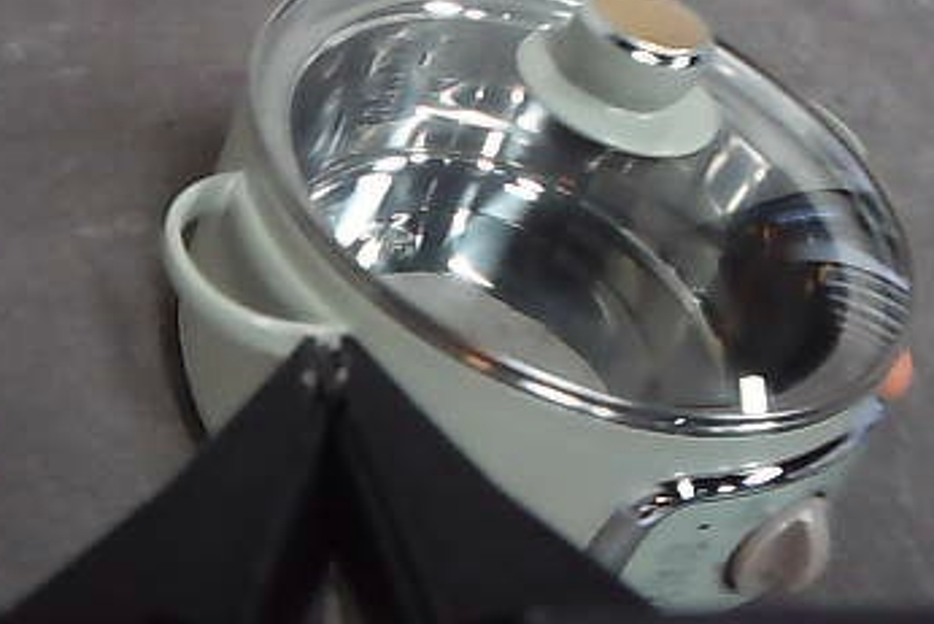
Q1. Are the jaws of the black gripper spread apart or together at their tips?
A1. The tips of the gripper's jaws are together or nearly so.

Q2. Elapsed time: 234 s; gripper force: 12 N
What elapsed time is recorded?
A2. 234 s

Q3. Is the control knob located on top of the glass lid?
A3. No, the control knob is on the front of the appliance's body.

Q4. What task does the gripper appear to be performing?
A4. Possibly handling an electric cooking pot

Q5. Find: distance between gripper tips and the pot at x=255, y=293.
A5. About 24.9 centimetres straight-line.

